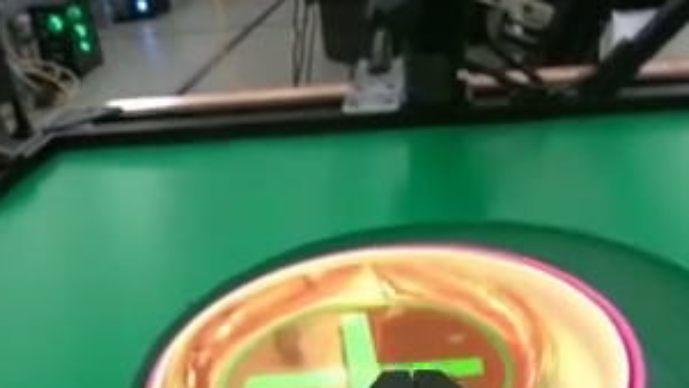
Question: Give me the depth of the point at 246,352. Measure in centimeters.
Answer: 31.7 centimeters

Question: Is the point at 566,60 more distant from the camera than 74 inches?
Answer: No

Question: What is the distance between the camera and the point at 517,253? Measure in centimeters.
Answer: 35.8 centimeters

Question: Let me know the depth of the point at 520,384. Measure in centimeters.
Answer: 28.3 centimeters

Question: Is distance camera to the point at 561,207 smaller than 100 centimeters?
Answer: Yes

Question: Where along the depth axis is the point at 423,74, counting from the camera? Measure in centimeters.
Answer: 68.1 centimeters

